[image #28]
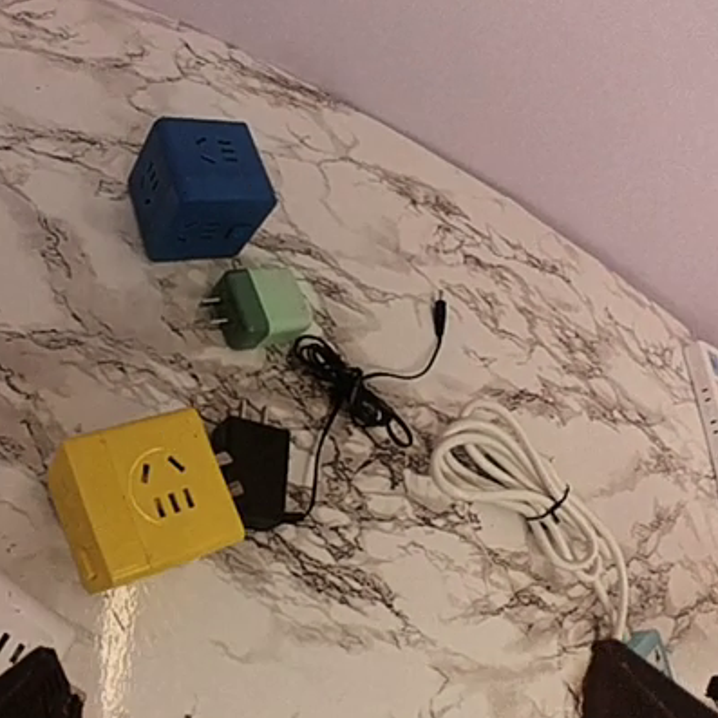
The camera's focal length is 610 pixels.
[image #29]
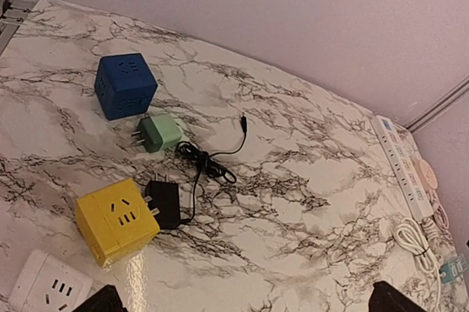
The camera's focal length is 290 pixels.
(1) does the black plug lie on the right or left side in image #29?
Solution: left
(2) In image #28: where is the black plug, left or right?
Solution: left
